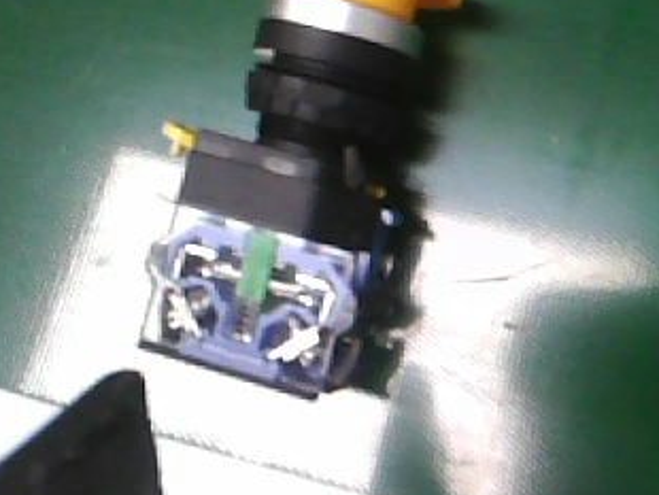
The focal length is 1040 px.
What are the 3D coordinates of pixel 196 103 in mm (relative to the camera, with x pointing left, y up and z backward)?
(27, 29, -214)

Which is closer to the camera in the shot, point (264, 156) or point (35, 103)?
point (264, 156)

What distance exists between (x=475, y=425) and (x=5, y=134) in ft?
0.371

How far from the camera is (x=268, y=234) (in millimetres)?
171

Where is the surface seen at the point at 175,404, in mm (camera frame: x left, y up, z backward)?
(29, -30, -210)

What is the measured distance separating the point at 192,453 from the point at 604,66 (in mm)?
153

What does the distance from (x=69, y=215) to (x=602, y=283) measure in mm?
107

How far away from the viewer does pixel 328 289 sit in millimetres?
170

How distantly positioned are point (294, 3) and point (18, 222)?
0.084 metres

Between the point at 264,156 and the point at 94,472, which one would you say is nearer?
the point at 94,472

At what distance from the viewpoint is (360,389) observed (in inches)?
7.90

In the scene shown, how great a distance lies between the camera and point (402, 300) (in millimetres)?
200

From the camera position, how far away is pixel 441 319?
0.197 m

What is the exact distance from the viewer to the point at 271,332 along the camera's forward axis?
0.172m

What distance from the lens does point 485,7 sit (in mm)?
199

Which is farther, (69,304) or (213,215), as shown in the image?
(69,304)

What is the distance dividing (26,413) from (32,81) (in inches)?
4.27

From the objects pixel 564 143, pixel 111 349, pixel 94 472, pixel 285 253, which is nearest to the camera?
pixel 94 472

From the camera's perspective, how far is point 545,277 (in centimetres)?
19.3

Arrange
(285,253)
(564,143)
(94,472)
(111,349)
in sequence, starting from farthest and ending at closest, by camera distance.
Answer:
(111,349) > (564,143) > (285,253) > (94,472)

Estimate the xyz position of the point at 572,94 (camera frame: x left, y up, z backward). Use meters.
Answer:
(-0.046, 0.029, -0.194)

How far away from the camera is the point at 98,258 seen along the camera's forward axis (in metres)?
0.217
